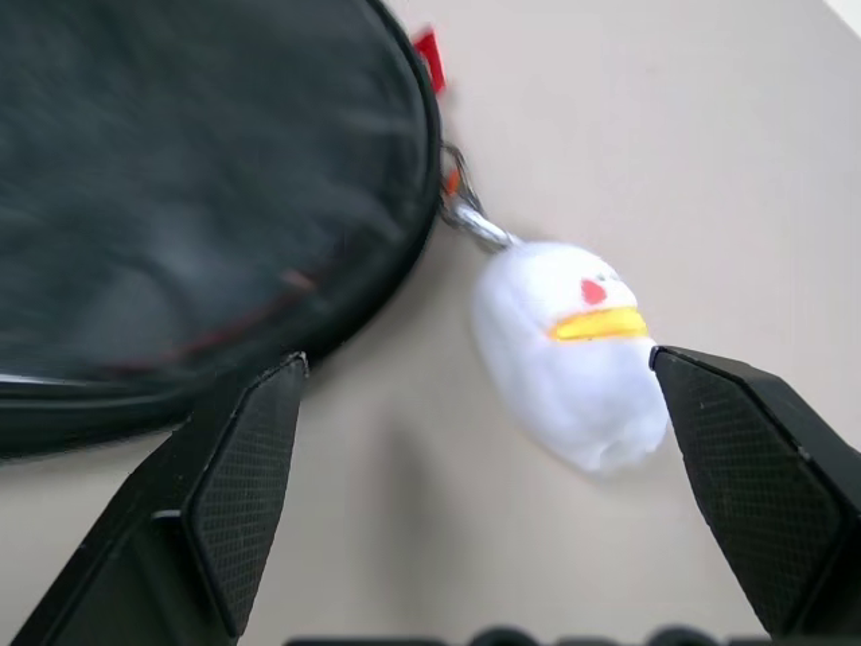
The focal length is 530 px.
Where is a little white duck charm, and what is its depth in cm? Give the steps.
Location: (573, 350)
Edges: (500, 391), (643, 319)
Apparent span = sqrt((643 - 500)**2 + (391 - 319)**2) = 160 px
Physical span ~ 4.8 cm
Distance from the camera = focal length * physical span / apparent span = 530 * 4.8 / 160 = 15.9 cm
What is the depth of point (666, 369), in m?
0.102
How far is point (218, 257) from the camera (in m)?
0.146
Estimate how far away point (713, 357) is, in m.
0.091
